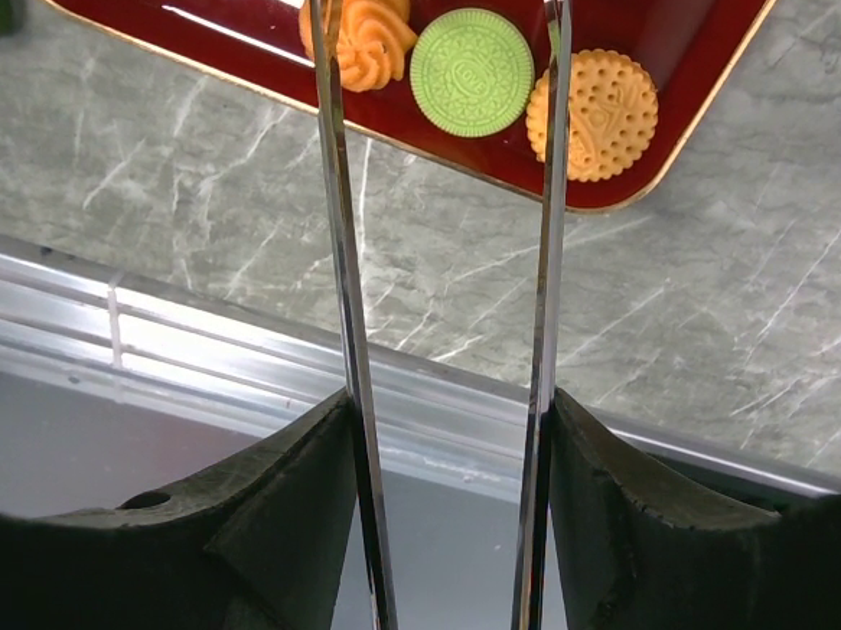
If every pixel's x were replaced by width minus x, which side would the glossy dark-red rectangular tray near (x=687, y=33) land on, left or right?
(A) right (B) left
B
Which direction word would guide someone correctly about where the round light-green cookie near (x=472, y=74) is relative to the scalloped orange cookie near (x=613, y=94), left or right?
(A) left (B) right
A
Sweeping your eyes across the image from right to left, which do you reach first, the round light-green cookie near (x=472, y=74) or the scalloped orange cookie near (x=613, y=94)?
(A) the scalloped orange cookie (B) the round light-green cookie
A
